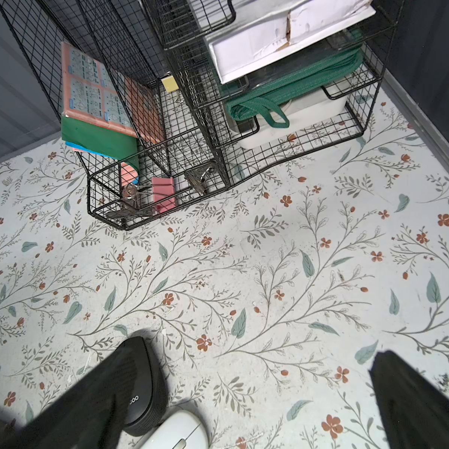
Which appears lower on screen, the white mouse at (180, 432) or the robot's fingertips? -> the white mouse at (180, 432)
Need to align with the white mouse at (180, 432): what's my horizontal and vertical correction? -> 3.2 in to the left and 8.8 in down
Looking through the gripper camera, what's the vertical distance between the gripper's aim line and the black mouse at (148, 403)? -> 8.2 in down
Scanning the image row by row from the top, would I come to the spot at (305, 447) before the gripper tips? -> no
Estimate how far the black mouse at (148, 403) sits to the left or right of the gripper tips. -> 4.8 in to the left
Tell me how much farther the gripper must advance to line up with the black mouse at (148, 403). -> around 4.1 in
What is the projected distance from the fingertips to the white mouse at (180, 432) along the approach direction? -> around 3.3 in
